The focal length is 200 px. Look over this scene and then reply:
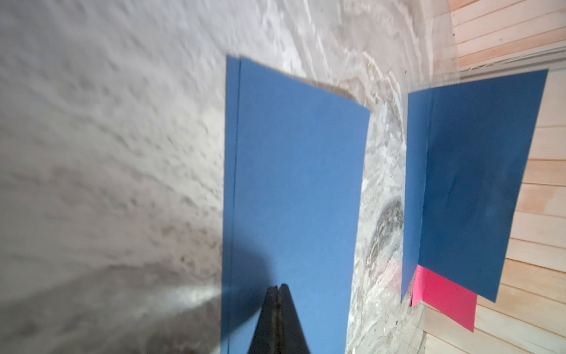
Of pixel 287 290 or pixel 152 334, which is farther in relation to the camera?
pixel 287 290

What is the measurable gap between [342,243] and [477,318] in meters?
0.724

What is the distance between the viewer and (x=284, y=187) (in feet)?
0.311

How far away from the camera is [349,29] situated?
125 millimetres

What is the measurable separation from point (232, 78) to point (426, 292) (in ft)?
1.776

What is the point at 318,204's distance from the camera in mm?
117

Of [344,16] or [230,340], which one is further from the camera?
[344,16]

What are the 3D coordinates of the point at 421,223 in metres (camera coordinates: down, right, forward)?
(0.073, 0.245, 0.341)

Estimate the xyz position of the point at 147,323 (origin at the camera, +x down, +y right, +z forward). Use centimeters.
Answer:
(4.3, -4.2, 6.2)

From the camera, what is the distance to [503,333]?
517mm

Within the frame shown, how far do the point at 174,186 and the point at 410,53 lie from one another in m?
0.260

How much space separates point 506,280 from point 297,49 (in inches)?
30.79

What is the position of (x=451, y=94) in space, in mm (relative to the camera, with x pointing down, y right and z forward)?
(-106, 232, 267)

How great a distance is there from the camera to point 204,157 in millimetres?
69

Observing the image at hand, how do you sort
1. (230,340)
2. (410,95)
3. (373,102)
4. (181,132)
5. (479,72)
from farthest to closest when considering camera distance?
(479,72) → (410,95) → (373,102) → (230,340) → (181,132)

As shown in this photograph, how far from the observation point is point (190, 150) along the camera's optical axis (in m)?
0.066

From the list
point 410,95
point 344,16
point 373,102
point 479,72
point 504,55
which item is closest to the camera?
point 344,16

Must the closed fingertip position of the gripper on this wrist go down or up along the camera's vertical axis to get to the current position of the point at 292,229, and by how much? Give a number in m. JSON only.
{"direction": "up", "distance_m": 0.025}

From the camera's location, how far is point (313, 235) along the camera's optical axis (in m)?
0.116

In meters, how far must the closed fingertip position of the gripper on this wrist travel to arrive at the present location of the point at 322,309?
0.059

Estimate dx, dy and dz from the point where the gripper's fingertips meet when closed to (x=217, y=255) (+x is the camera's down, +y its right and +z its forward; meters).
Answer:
(-0.023, -0.024, -0.019)

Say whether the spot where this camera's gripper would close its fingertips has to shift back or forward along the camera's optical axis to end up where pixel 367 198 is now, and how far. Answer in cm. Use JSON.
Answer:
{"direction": "forward", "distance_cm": 7.6}

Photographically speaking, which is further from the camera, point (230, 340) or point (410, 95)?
point (410, 95)

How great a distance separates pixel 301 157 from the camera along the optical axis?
10.1 centimetres

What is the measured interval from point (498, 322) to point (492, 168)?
55.3 cm

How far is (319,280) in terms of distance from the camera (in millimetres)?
127

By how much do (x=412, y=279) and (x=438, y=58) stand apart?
0.343 meters
